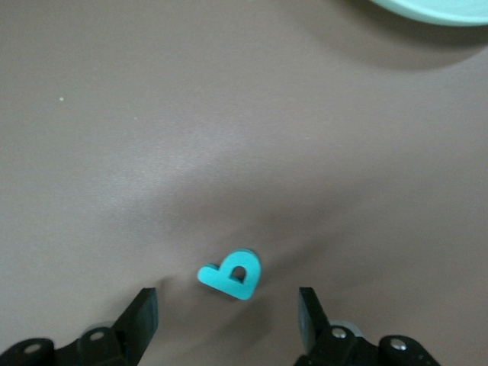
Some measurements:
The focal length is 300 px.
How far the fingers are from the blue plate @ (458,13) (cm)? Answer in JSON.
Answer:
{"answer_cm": 20.3}
